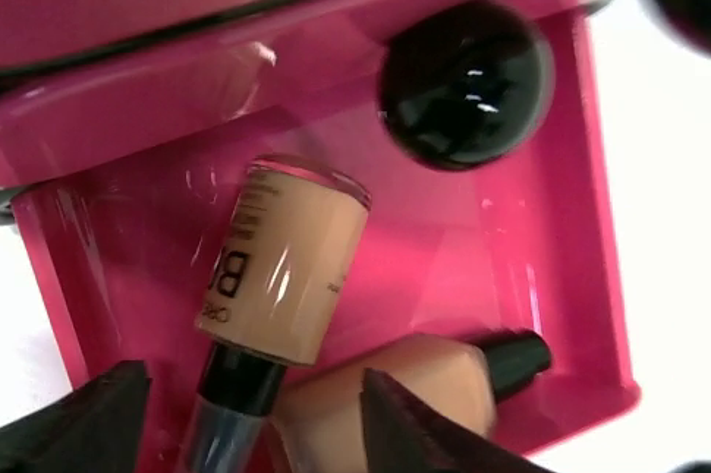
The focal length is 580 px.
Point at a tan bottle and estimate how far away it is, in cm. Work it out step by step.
Location: (299, 215)
Edge pixels: (201, 311), (319, 351)
Size in the image = sqrt((319 - 201)**2 + (351 - 311)**2) = 125 px
Physical size ~ 3.4 cm
Depth = focal length * physical size / size in the image = 580 * 3.4 / 125 = 15.8 cm
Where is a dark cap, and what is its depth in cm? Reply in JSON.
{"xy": [518, 355], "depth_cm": 19.1}
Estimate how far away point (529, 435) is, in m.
0.176
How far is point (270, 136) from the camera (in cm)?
18.9
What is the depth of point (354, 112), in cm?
19.5
